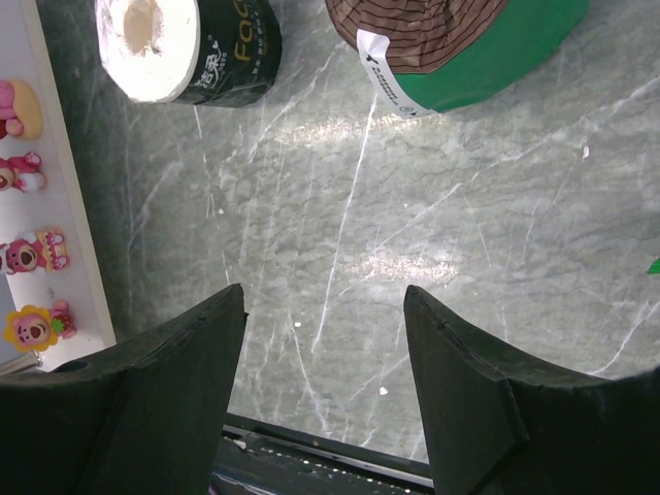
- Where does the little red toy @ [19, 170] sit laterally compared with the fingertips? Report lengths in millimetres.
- Left 338 mm.
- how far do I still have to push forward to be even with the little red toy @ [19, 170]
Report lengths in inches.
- 9.9 in.
